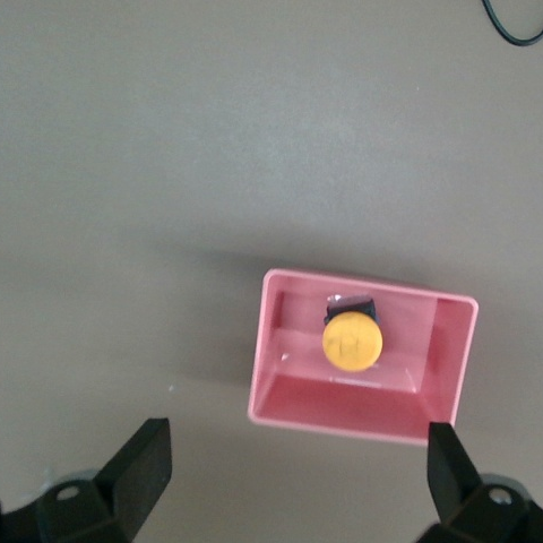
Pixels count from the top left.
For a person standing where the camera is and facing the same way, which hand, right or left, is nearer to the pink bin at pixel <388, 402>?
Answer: Right.
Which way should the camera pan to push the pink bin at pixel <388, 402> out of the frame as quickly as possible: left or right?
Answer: Left.
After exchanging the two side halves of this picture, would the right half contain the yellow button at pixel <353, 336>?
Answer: No.
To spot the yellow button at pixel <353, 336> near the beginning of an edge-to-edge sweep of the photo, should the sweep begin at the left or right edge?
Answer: Right.
